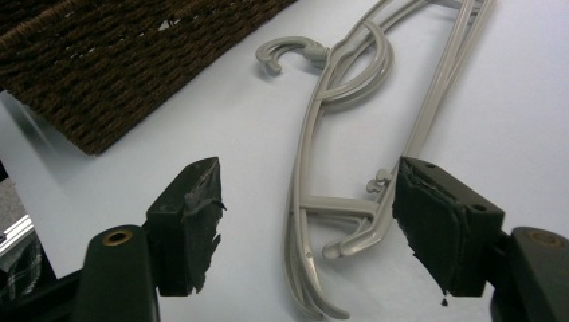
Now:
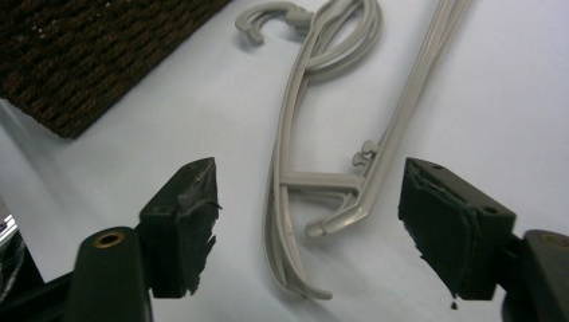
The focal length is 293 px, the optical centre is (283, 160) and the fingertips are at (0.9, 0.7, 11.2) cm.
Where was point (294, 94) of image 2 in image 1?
[312, 122]
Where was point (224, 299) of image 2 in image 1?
[243, 318]
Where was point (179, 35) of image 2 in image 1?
[201, 63]
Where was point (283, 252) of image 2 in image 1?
[303, 271]
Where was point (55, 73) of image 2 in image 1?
[89, 94]
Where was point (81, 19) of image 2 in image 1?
[117, 47]
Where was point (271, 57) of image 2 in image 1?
[289, 86]
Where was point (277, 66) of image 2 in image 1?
[294, 95]
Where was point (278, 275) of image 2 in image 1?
[296, 294]
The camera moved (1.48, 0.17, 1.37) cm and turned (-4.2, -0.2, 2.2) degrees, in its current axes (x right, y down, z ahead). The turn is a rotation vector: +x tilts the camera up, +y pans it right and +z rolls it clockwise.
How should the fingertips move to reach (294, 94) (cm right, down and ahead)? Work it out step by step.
In image 1: (312, 122)
Lens distortion: small
With the camera's turn undone = (312, 122) rotated by (4.2, 0.2, -2.2) degrees = (311, 99)
Parallax in x = 311 - 294 = 17 px
Pixels from centre = 311 - 283 = 28 px
Depth = (focal length * move right - pixels from centre * move ahead) / parallax = (293 * 1.48 - 28 * 1.37) / 17 = (433.64 - 38.36) / 17 = 395.28 / 17 = 23.3 cm
Right of the camera = (x - centre x) * depth / focal length = (294 - 283) * 23.3 / 293 = 0.9 cm
Down from the camera = (y - centre y) * depth / focal length = (94 - 160) * 23.3 / 293 = -5.2 cm
Offset = (right, down, depth) - fingertips = (0.9, -5.2, 23.3) - (0.9, 0.7, 11.2) = (0.0, -5.9, 12.1) cm
Would the fingertips close on that exact spot? no
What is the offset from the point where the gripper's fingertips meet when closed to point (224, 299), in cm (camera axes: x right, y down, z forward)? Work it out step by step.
In image 1: (243, 318)
Lens distortion: small
With the camera's turn undone = (243, 318) rotated by (4.2, 0.2, -2.2) degrees = (251, 293)
Parallax in x = 251 - 224 = 27 px
Pixels from centre = 251 - 283 = -32 px
Depth = (focal length * move right - pixels from centre * move ahead) / parallax = (293 * 1.48 - (-32) * 1.37) / 27 = (433.64 - (-43.84)) / 27 = 477.48 / 27 = 17.7 cm
Right of the camera = (x - centre x) * depth / focal length = (224 - 283) * 17.7 / 293 = -3.6 cm
Down from the camera = (y - centre y) * depth / focal length = (299 - 160) * 17.7 / 293 = 8.4 cm
Offset = (right, down, depth) - fingertips = (-3.6, 8.4, 17.7) - (0.9, 0.7, 11.2) = (-4.5, 7.7, 6.5) cm
Would the fingertips close on that exact spot? no
